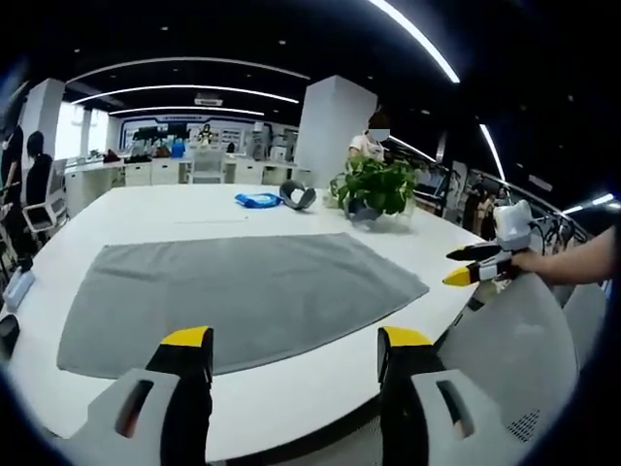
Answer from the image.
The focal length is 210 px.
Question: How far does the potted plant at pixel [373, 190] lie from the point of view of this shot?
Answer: 78.3 cm

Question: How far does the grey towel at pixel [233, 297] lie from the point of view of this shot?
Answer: 30.2 cm

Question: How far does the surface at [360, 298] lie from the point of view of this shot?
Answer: 35.7 cm

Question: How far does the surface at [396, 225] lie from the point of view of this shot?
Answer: 90.7 cm

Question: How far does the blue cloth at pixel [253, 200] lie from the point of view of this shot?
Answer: 75.9 cm

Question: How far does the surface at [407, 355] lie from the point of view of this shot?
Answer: 7.5 cm

